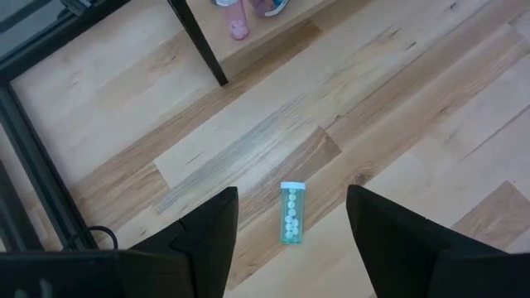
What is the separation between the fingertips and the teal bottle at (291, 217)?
Approximately 183 millimetres.
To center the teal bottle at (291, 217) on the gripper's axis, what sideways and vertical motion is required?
Right by 14 millimetres and down by 107 millimetres.
